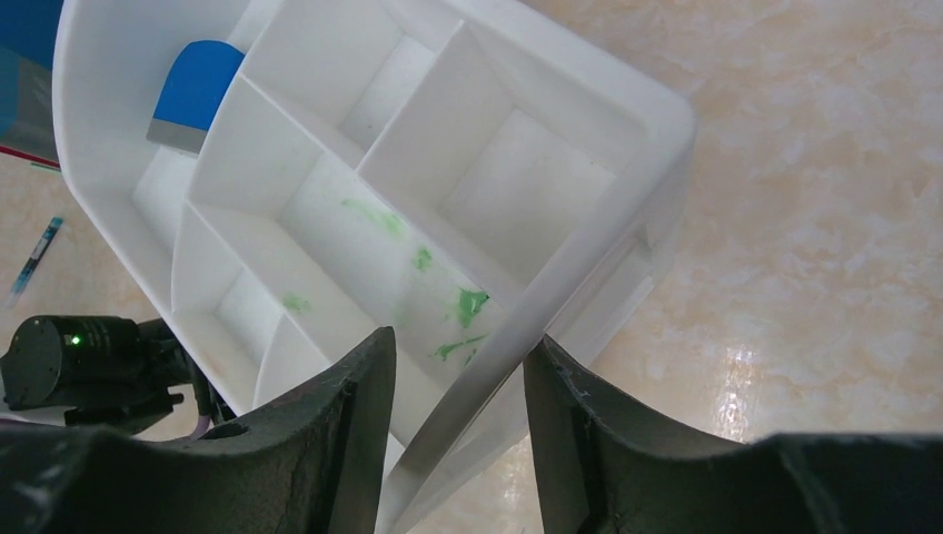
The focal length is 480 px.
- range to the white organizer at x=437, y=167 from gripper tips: 6.8 cm
